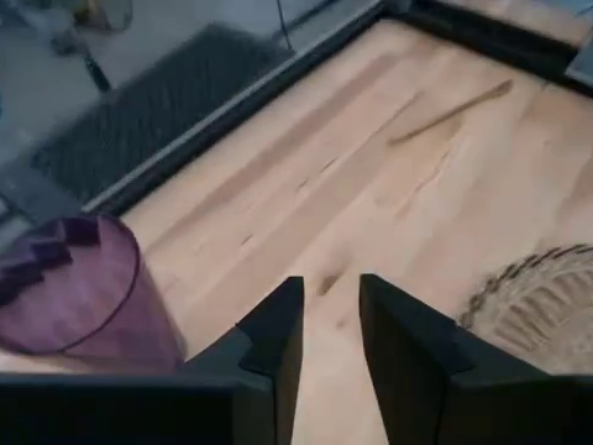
**Question:** which is nearer, point column 59, row 255 or point column 424, row 273
**Answer:** point column 59, row 255

**Question:** Which object has the greater depth, point column 232, row 313 or point column 24, row 310?
**Answer:** point column 232, row 313

**Question:** Could you work out the distance between point column 424, row 273 and point column 581, row 199 in centimeters? Leave out the unit.
**Answer:** 20.6

**Question:** What's the camera's distance to point column 409, row 234 in centimeters? Leave out the unit.
**Answer:** 41.5

**Question:** Is point column 573, row 308 or point column 581, row 199 the nearer one?
**Answer:** point column 573, row 308

**Question:** Estimate, in the real 3D scene, the distance from point column 232, row 313 to point column 409, row 234. (Unit: centimeters) Leave out the unit.
**Answer:** 19.5

